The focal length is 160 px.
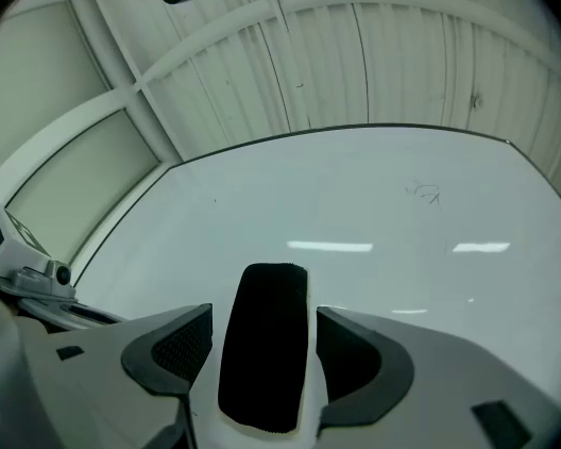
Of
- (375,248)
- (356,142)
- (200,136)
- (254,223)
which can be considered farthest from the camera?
(200,136)

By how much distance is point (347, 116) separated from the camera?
1.200m

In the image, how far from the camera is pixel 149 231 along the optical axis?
0.874 feet

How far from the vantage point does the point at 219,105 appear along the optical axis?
1256mm

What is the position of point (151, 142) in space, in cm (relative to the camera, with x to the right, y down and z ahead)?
(-134.5, -89.1, 127.4)

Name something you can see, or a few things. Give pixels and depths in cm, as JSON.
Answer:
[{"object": "eraser", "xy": [265, 316], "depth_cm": 8.7}]

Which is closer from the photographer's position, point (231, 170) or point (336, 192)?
point (336, 192)

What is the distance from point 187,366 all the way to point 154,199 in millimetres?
459

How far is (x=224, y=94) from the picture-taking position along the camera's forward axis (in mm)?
1169

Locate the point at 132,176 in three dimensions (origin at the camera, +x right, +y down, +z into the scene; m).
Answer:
(-1.517, -0.513, 1.221)

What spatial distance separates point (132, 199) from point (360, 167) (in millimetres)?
1840

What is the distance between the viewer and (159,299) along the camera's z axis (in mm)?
155

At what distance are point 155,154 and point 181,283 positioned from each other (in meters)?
1.960

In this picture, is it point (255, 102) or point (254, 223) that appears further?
point (255, 102)

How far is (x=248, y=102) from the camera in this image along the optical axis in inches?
48.05

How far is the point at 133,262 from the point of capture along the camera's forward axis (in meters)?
0.218

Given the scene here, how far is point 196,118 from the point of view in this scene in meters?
1.329

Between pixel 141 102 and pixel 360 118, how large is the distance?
2066 millimetres
